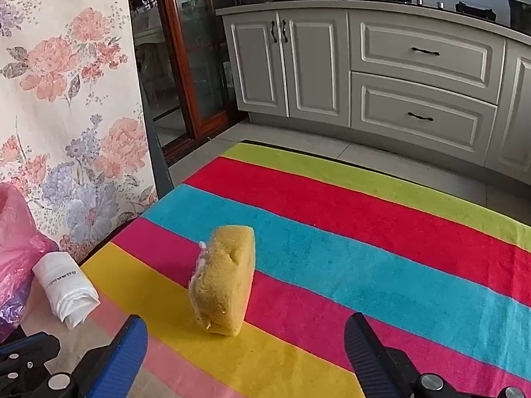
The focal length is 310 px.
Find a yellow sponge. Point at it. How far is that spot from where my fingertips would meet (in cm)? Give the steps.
Where the fingertips would meet: at (247, 325), depth ≈ 12.9 cm
Yellow sponge: at (219, 286), depth ≈ 17.7 cm
Forward = object depth − fingertip depth = 17.7 − 12.9 = 4.8 cm
Right of the fingertips ≈ -1.6 cm
Down from the fingertips ≈ -1.0 cm
Distance = √(forward² + right² + down²) = √(4.8² + (-1.6)² + (-1.0)²) = 5.2 cm
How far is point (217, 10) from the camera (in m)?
1.46
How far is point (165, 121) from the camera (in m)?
2.02
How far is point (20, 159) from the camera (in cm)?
39.5
